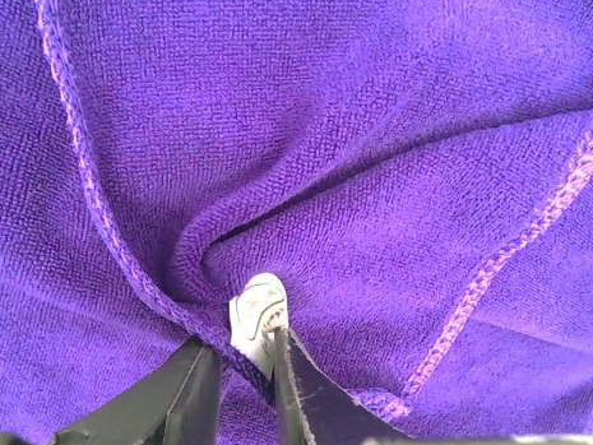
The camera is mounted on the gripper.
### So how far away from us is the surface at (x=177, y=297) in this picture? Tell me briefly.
About 131 mm.

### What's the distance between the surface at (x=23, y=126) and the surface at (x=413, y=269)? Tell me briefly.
approx 107 mm

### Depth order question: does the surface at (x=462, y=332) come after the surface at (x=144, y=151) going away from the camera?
Yep.

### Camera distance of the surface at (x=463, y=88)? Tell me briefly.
127 mm.

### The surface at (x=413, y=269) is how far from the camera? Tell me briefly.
143 mm from the camera.

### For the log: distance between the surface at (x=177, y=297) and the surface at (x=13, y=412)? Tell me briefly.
Roughly 72 mm in a straight line.

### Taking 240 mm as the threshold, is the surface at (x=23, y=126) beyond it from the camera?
Nope.

